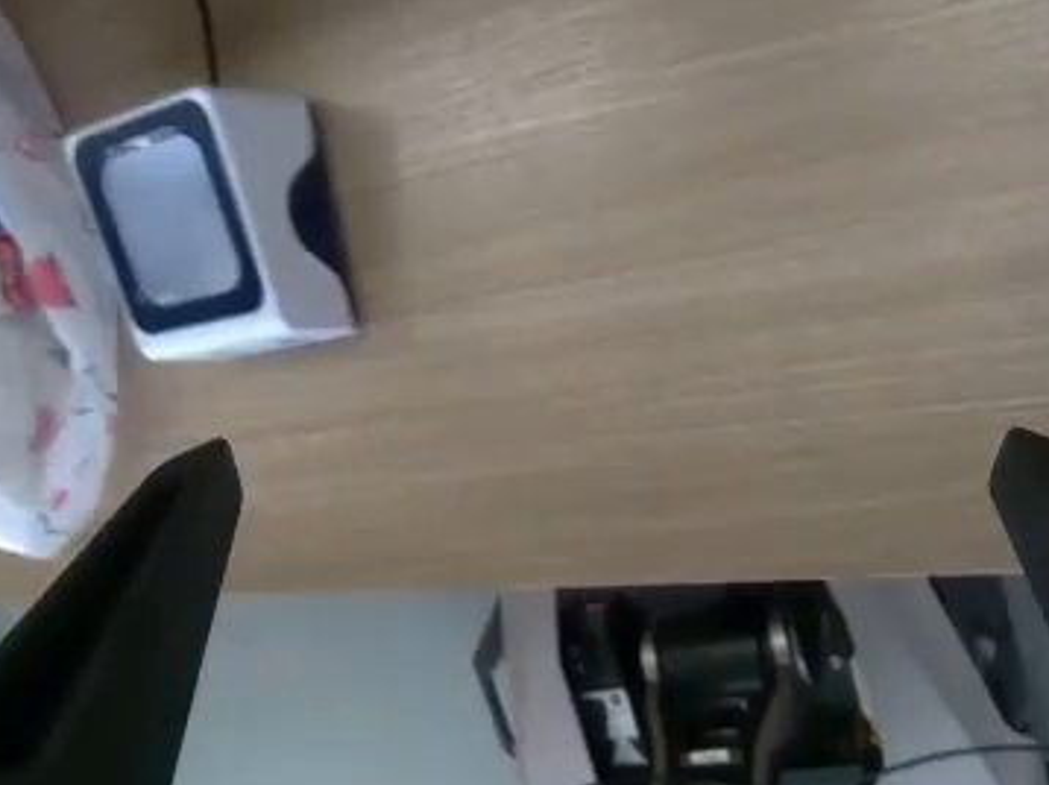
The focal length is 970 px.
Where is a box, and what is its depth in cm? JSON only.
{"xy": [203, 180], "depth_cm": 41.0}
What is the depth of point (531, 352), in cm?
42.2
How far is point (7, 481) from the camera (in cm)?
52.5
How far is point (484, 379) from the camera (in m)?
0.436
